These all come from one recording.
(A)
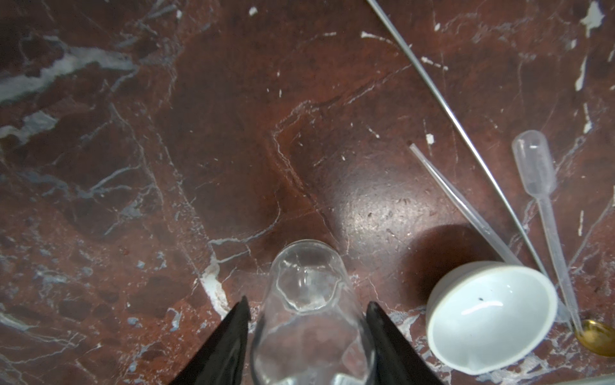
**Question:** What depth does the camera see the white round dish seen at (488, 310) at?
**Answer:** Somewhere near 12.9 centimetres.

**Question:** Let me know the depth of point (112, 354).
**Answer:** Somewhere near 13.6 centimetres.

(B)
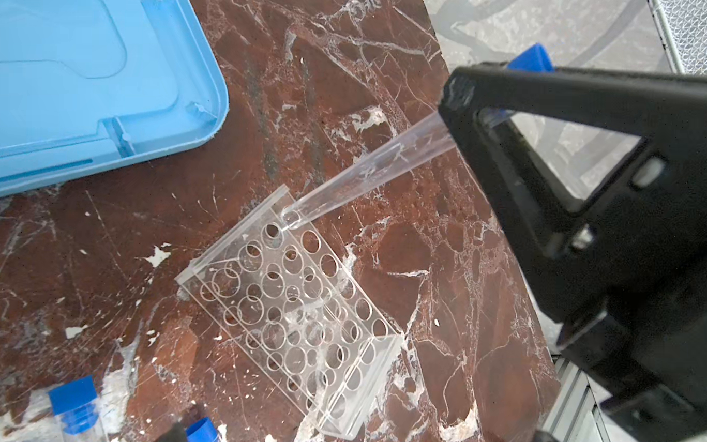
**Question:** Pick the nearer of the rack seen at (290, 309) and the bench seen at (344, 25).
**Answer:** the rack

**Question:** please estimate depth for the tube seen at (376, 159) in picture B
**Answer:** About 15.9 centimetres.

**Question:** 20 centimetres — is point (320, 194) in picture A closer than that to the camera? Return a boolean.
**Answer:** True

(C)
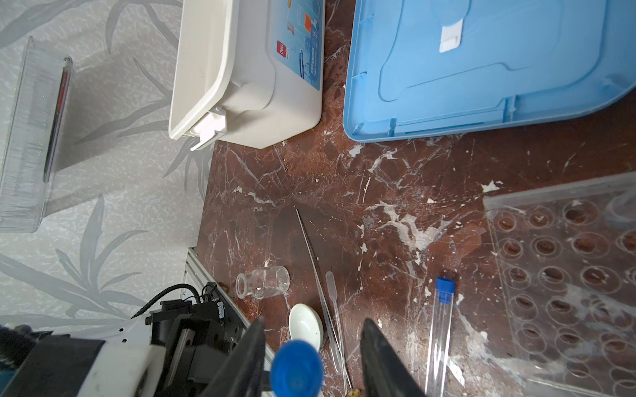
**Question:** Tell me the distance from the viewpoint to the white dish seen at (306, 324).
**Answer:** I'd say 32.7 centimetres.

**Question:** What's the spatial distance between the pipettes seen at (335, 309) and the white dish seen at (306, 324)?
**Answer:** About 5.7 centimetres, straight-line.

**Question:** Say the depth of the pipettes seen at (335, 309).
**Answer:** The pipettes seen at (335, 309) sits about 30.3 centimetres away.

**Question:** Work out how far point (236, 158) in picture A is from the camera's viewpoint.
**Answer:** Depth: 10.7 centimetres.

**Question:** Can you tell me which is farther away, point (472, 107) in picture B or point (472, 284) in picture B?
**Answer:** My answer is point (472, 284) in picture B.

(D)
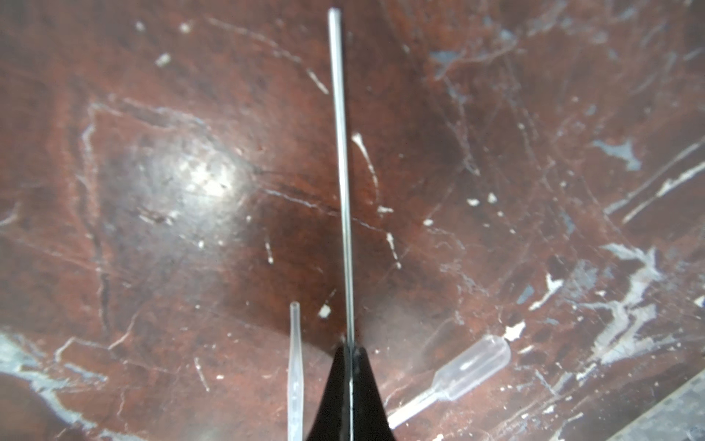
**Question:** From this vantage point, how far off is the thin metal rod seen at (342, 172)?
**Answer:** Looks like 6.6 centimetres.

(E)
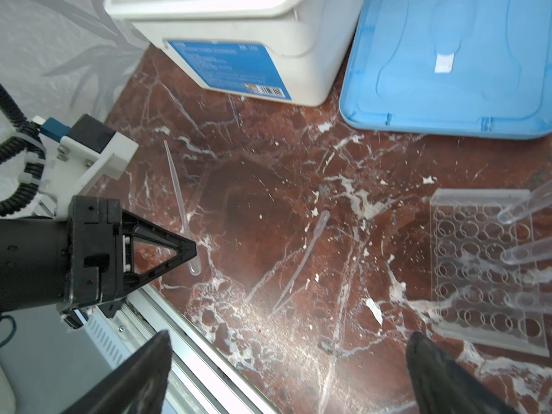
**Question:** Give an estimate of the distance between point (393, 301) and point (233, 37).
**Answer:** They're about 34.8 centimetres apart.

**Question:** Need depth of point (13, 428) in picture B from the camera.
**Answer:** Estimated at 14.0 centimetres.

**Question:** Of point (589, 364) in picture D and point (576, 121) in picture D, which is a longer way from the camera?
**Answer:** It would be point (589, 364) in picture D.

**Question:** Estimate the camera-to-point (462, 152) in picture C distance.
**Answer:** Its depth is about 21.9 centimetres.

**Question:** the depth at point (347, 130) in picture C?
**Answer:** Roughly 30.7 centimetres.

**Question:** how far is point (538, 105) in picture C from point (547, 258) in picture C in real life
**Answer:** They're about 11.4 centimetres apart.

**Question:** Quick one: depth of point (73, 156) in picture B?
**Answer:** It's 17.8 centimetres away.

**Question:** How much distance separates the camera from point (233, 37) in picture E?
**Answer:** Point (233, 37) in picture E sits about 28.8 centimetres away.

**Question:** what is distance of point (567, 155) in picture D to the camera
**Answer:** Around 7.3 centimetres.

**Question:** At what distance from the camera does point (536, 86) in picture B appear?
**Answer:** The depth is 10.3 centimetres.

